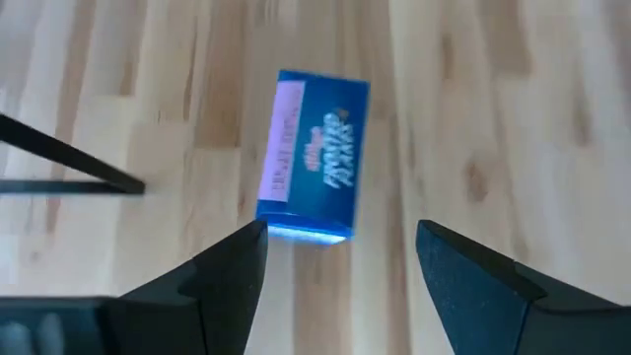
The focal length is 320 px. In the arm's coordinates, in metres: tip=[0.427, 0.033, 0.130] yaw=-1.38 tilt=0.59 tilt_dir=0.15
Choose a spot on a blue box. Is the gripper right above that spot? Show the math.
Blue box: at (310, 180)
Spot straight below the gripper: (340, 240)
Offset right in the image ~ -0.013 m
Offset up in the image ~ 0.025 m
Image right, in the arm's axes = (cos(yaw), sin(yaw)) = (cos(-1.38), sin(-1.38)) = (0.190, -0.982)
Image up, in the arm's axes = (-sin(yaw), cos(yaw)) = (0.982, 0.190)
Move = offset right * image right + offset up * image up = -0.013 * (0.190, -0.982) + 0.025 * (0.982, 0.190) = (0.022, 0.018) m
Target = tip + move = (0.427, 0.033) + (0.022, 0.018) = (0.449, 0.051) m
Length of the move = sqrt(0.022**2 + 0.018**2) = 0.028 m
Lined up (within 0.02 m)? 0.028 >= 0.02, so no
